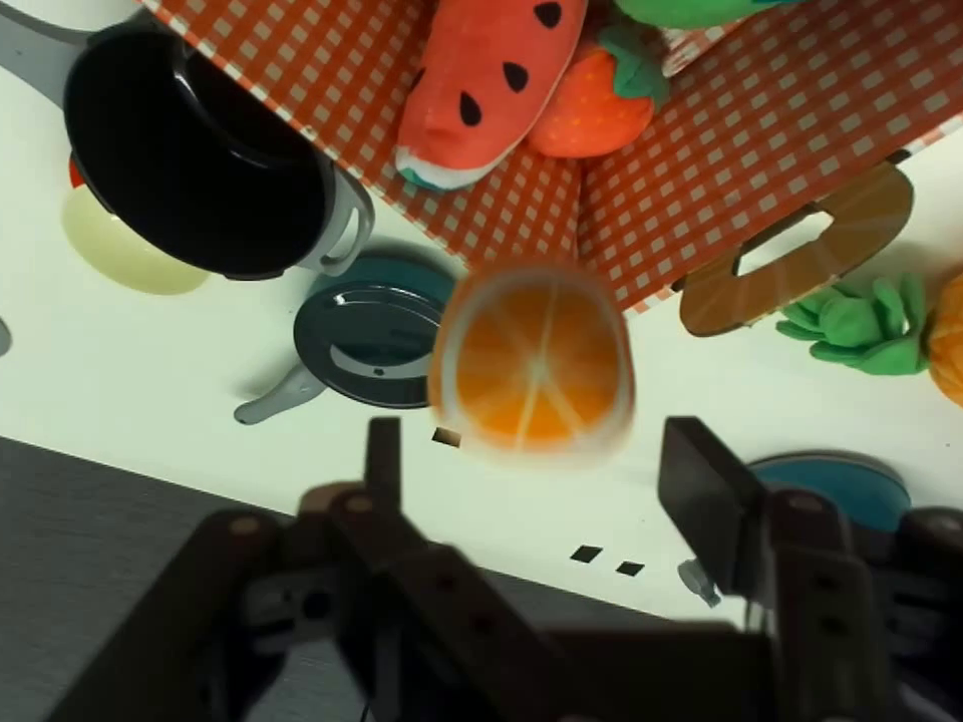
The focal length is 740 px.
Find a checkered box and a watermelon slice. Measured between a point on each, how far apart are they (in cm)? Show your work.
Checkered box: pixel (759, 181), depth ≈ 26.7 cm
Watermelon slice: pixel (484, 91), depth ≈ 25.8 cm
Difference across the image ≈ 10.5 cm
Depth difference = 26.7 − 25.8 = 0.9 cm
Straight-line distance = √(difference across the image² + depth difference²) = √(10.5² + 0.9²) = 10.5 cm
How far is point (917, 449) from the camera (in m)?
0.46
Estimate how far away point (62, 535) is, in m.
1.03
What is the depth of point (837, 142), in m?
0.25
